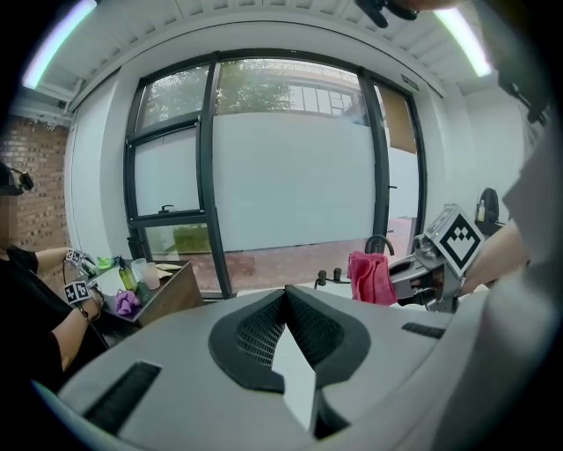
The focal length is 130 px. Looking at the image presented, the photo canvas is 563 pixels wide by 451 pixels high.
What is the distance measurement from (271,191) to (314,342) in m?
1.032

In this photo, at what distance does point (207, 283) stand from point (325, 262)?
1.174m

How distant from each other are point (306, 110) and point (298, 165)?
0.517 meters

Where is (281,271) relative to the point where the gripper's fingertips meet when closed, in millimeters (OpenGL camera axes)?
(-19, -391, -1092)

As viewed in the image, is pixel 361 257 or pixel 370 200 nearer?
pixel 361 257

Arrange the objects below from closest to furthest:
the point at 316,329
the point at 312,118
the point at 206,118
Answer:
the point at 316,329 → the point at 206,118 → the point at 312,118

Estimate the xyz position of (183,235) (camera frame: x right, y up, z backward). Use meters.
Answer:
(-0.885, -0.100, -1.018)

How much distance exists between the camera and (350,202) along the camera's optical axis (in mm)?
1156

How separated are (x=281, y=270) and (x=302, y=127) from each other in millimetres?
1281

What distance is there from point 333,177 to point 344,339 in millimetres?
1213

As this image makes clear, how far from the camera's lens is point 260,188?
40.27 inches

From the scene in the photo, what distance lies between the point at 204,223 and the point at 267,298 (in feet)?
3.511

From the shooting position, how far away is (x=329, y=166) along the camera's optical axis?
1.060 m

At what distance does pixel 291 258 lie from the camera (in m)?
1.188

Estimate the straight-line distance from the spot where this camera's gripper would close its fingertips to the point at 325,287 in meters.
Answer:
0.686

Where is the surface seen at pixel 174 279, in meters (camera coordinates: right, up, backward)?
(-0.506, -0.258, -0.493)

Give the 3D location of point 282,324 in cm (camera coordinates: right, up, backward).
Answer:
(0.0, -8.6, -9.8)

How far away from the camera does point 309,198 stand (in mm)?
1093

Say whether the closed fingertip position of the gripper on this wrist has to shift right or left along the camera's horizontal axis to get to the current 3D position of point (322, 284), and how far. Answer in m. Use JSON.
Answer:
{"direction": "right", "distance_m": 0.214}

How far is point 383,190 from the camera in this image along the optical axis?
1123 mm

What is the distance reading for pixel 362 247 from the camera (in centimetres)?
129.0

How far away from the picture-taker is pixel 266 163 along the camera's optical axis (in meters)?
0.987

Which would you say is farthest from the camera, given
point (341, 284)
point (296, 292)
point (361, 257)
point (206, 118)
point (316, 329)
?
point (206, 118)

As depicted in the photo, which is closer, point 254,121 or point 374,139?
point 254,121

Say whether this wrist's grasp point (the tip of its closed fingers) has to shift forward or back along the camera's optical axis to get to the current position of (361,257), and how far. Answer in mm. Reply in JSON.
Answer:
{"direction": "forward", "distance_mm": 97}

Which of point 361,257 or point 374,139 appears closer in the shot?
point 361,257

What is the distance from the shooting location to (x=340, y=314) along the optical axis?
0.062 m
